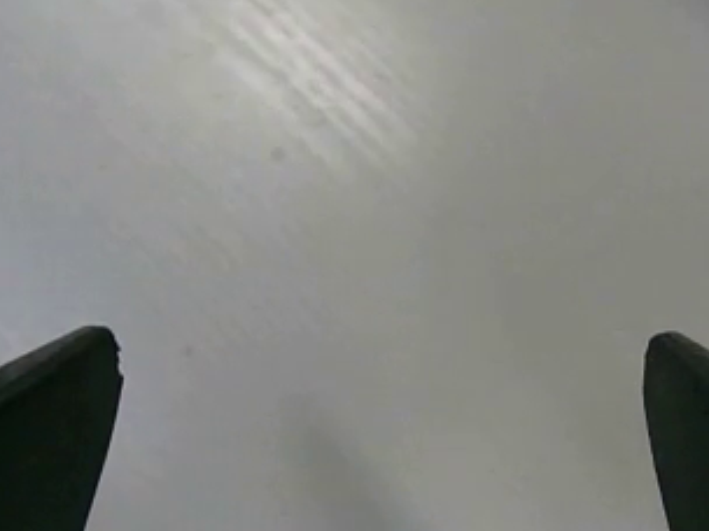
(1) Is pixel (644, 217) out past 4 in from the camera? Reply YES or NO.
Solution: YES.
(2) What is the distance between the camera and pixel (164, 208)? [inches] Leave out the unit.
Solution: 10.6
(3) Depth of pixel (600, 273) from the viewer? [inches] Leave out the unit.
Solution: 10.0
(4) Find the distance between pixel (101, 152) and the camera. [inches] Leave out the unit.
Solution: 10.7
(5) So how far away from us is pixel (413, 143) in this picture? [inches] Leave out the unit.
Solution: 10.2
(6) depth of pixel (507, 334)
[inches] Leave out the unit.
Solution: 10.1
